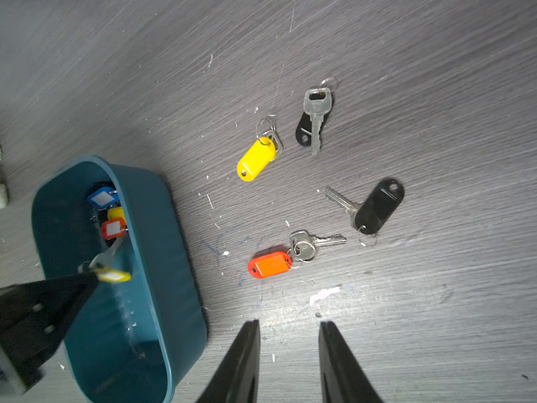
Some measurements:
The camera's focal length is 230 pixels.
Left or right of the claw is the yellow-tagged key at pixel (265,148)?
Left.
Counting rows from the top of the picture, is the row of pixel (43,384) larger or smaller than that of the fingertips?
Larger.
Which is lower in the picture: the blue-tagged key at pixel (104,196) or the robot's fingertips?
The robot's fingertips.
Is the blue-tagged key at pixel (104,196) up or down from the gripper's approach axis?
Down.
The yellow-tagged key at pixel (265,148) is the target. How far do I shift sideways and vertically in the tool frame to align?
Left: 31 millimetres, up: 34 millimetres.
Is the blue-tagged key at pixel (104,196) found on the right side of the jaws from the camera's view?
No.
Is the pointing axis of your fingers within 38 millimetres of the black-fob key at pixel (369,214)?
No.
